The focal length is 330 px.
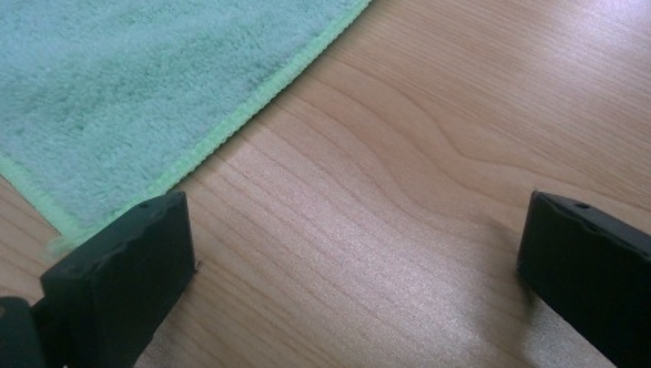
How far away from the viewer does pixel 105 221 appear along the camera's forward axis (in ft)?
0.300

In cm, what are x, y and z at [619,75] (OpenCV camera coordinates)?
(11.4, -4.2, 12.8)

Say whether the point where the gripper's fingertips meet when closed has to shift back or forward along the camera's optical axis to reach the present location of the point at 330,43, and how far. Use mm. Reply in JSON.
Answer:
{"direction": "forward", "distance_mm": 25}

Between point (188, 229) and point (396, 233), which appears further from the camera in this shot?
point (396, 233)

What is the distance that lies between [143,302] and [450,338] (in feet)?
0.246

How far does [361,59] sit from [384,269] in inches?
3.26

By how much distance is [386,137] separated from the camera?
11.6 centimetres

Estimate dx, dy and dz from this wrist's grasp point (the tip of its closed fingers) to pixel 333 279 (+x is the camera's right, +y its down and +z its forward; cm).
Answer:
(-0.6, 2.1, -1.7)

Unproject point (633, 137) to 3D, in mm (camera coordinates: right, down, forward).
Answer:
(108, -16, 116)

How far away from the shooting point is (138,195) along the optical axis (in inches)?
3.72

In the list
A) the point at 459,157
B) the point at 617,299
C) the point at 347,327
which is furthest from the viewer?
the point at 459,157

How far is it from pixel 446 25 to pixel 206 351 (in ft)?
0.490

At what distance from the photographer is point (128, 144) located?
114mm

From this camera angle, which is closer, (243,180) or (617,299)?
(617,299)

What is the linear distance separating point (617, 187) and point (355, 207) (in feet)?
0.281

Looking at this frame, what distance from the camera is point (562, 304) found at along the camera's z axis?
0.235 ft

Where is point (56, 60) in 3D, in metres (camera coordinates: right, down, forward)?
(-0.095, -0.043, 0.117)

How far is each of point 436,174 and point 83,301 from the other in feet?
0.319

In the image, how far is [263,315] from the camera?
91 mm

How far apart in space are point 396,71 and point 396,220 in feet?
0.202

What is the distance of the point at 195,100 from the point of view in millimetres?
122

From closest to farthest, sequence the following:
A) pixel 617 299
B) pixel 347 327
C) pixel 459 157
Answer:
pixel 617 299, pixel 347 327, pixel 459 157

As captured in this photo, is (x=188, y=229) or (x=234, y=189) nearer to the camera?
(x=188, y=229)

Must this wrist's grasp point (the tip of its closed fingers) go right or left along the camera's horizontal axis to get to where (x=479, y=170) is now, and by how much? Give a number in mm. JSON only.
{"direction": "right", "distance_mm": 42}

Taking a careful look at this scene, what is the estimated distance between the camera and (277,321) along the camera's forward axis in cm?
9.0

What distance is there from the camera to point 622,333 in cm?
6.0

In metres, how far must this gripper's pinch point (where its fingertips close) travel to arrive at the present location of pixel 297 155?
0.024
